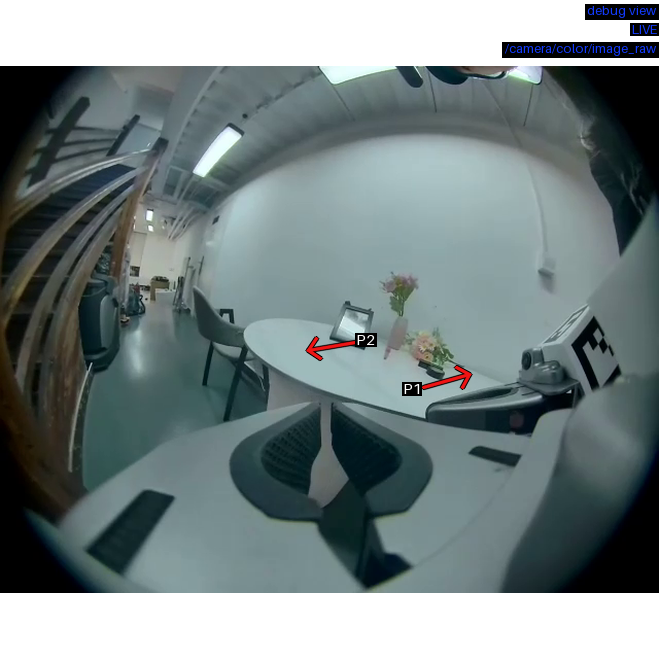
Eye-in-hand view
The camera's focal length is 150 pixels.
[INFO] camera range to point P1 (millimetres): 483
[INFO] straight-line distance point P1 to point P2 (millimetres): 631
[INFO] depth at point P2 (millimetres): 353
